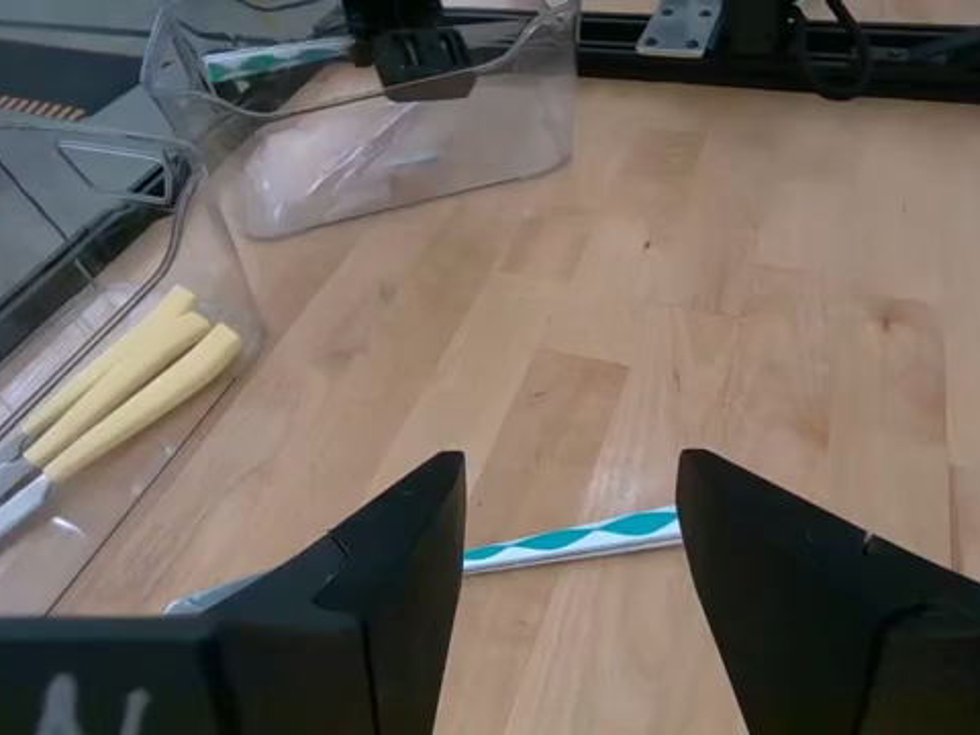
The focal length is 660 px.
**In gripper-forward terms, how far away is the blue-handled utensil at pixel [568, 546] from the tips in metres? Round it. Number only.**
0.12

